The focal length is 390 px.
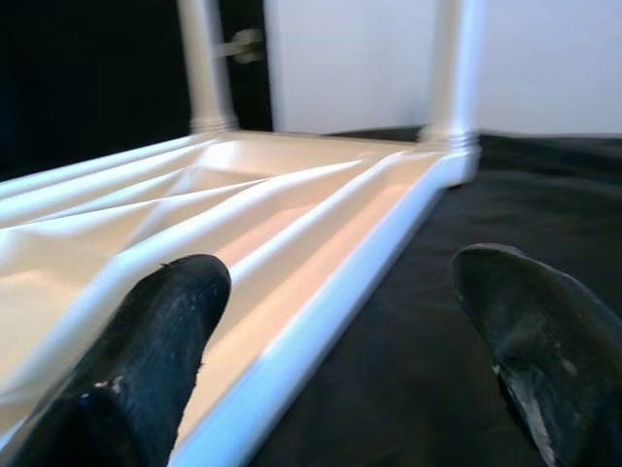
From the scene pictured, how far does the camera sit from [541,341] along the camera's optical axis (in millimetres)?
67

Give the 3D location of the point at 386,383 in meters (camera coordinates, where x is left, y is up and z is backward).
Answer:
(-0.032, -0.067, -0.168)

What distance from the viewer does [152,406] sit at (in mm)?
63

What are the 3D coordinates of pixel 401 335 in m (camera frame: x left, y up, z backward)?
(-0.046, -0.054, -0.198)

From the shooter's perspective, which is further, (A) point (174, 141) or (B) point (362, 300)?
(A) point (174, 141)

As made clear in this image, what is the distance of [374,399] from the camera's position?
162 mm

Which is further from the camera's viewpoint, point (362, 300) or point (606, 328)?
point (362, 300)

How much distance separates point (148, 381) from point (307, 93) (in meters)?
0.82

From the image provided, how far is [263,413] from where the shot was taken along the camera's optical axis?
0.15 metres

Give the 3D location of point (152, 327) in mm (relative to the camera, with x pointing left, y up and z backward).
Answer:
(27, -17, -66)

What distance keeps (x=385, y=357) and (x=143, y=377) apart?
0.14m

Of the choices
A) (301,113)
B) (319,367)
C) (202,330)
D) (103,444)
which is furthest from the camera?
(301,113)

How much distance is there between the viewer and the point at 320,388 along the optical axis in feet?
0.56

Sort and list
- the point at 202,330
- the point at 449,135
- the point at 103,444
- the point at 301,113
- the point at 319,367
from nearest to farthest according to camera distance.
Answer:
the point at 103,444, the point at 202,330, the point at 319,367, the point at 449,135, the point at 301,113

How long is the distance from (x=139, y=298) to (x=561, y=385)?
0.244 feet

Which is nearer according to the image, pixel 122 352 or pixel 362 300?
pixel 122 352

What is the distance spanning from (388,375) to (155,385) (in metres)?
0.13

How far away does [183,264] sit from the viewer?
9.0 centimetres

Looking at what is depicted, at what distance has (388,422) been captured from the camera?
0.488 feet

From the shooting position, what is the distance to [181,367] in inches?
2.86

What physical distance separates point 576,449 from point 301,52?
84.8 centimetres

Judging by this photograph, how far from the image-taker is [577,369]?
60 millimetres
